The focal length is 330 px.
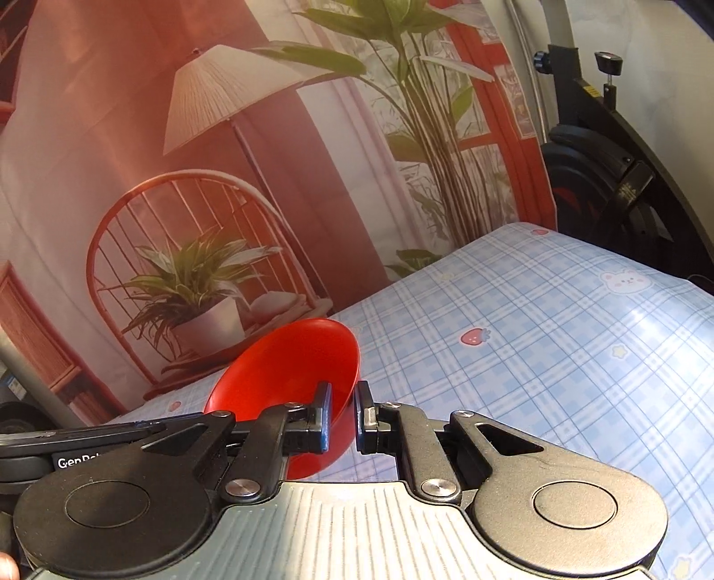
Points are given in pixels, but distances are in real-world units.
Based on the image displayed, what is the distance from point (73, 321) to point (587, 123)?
1.11 m

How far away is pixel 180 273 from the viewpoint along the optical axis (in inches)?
21.02

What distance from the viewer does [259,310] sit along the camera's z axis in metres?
0.59

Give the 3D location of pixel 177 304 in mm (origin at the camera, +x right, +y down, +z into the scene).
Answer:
(-299, -14, 559)

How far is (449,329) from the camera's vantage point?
349 millimetres

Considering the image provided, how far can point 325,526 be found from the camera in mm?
48

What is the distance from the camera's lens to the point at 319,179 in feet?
1.66

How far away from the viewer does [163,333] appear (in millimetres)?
581

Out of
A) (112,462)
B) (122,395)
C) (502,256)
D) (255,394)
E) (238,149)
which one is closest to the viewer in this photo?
(112,462)

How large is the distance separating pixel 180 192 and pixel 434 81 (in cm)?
45.1

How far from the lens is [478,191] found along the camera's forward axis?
0.54 m

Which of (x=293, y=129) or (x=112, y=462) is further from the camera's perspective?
(x=293, y=129)

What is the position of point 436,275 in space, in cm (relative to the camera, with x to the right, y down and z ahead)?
(13.1, -5.1, 45.0)

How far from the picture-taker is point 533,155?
0.51 metres

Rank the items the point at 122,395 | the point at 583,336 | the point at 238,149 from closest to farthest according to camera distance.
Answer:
the point at 583,336 < the point at 238,149 < the point at 122,395

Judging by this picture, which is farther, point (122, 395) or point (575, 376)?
point (122, 395)

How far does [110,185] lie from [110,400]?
490 millimetres

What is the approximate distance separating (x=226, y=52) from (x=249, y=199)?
25.0 cm

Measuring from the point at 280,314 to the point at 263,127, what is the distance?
1.080 feet

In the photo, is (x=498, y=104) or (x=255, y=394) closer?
(x=255, y=394)

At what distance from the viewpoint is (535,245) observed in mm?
389

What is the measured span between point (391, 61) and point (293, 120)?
18.7 cm

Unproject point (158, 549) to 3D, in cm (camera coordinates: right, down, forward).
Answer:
(-2.8, 3.7, 3.6)
